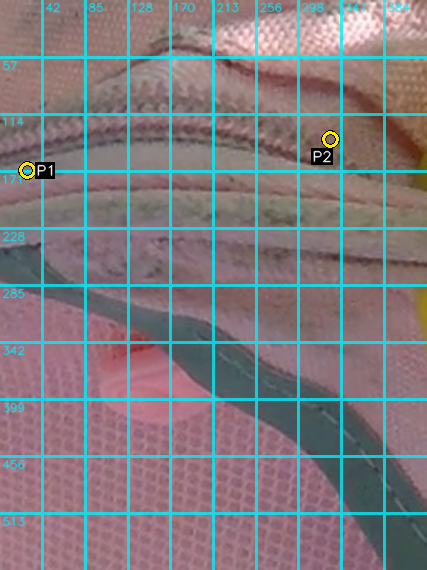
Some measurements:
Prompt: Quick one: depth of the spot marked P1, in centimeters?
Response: 9.1

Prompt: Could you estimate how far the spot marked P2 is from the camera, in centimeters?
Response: 8.8

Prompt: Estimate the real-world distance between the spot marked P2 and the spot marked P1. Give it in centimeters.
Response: 3.1

